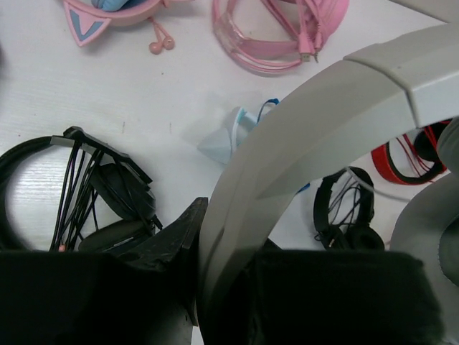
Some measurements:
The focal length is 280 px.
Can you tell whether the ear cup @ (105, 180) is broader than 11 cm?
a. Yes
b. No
b
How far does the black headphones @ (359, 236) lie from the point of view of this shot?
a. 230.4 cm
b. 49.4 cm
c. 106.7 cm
b
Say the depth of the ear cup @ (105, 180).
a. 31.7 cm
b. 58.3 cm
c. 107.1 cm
a
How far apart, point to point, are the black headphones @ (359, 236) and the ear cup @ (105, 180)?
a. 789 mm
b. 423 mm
b
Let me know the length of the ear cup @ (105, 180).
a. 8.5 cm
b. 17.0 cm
a
